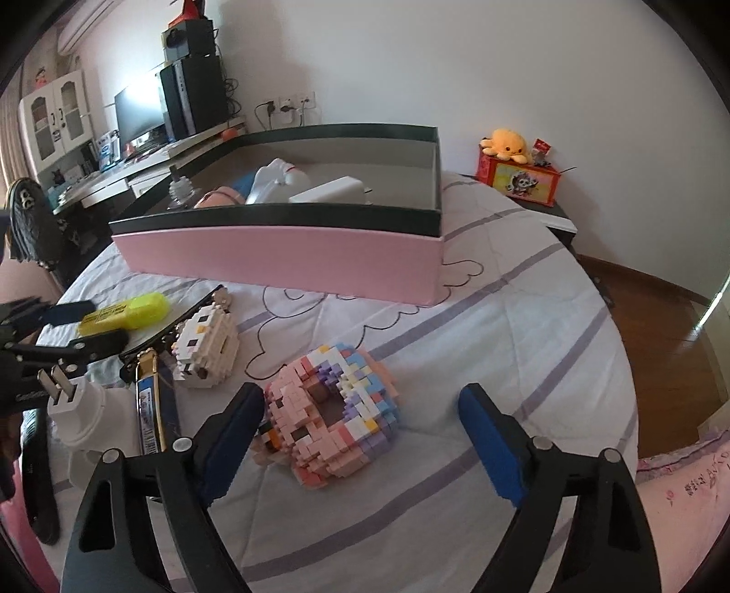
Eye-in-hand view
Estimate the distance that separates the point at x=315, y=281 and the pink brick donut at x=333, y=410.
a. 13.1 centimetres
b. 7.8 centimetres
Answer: b
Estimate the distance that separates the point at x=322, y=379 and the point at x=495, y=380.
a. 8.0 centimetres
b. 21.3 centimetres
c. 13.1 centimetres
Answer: a
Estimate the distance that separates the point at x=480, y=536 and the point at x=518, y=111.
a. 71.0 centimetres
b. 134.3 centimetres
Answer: b
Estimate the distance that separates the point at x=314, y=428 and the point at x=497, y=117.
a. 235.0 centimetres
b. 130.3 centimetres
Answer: b
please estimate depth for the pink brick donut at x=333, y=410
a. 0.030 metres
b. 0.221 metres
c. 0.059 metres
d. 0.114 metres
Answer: d
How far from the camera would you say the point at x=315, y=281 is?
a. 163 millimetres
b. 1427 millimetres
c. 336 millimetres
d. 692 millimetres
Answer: a
